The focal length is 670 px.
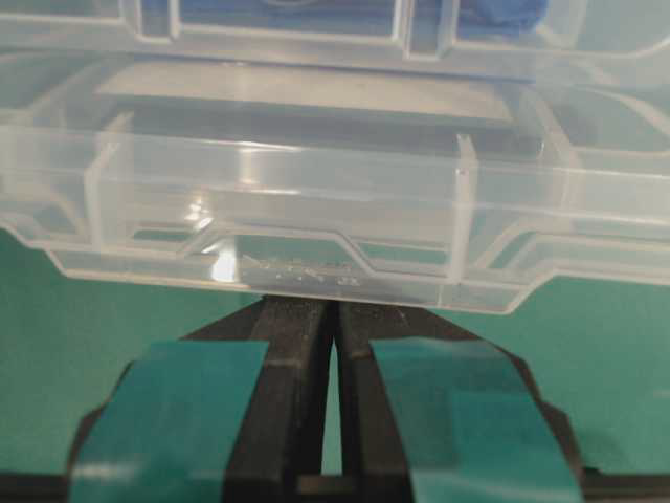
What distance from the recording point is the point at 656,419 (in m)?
0.340

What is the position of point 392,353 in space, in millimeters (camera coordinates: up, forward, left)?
(-15, 91, -9)

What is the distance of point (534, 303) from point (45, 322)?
0.243 m

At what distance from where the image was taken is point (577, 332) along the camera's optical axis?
12.70 inches

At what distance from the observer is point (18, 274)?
326 mm

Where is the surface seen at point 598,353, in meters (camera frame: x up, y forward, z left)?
(-0.052, 0.326, -0.135)

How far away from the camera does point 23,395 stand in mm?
356

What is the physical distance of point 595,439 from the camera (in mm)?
347

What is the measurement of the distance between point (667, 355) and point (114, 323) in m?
0.275

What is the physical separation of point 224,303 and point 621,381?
0.202 m

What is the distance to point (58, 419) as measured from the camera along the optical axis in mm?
363

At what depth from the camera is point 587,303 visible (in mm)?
316

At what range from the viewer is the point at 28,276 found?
326 mm

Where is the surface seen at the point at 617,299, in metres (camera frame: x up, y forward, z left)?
(-0.025, 0.314, -0.139)

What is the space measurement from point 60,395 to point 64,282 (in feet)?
0.229

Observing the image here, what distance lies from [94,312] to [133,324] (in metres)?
0.020

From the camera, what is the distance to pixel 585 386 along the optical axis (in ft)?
1.097

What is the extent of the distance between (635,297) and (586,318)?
2.4 centimetres
